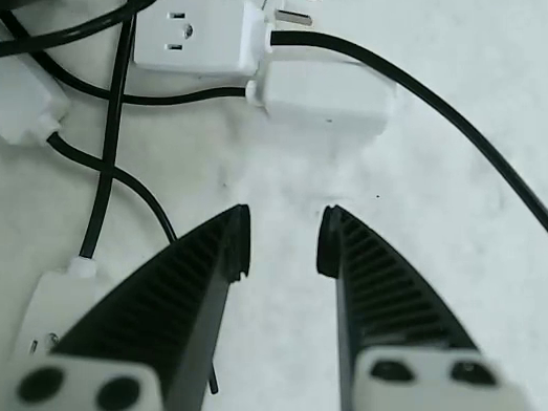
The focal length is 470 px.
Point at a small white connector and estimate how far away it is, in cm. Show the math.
Position in the image: (205, 35)
Edges: (136, 28), (269, 40)
Apparent size = sqrt((269 - 136)^2 + (40 - 28)^2) = 134 px
Physical size ≈ 5.2 cm
Depth = focal length * physical size / apparent size = 470 * 5.2 / 134 = 18.2 cm
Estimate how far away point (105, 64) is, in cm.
20.5
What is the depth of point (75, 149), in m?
0.191
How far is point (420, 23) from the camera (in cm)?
19.8
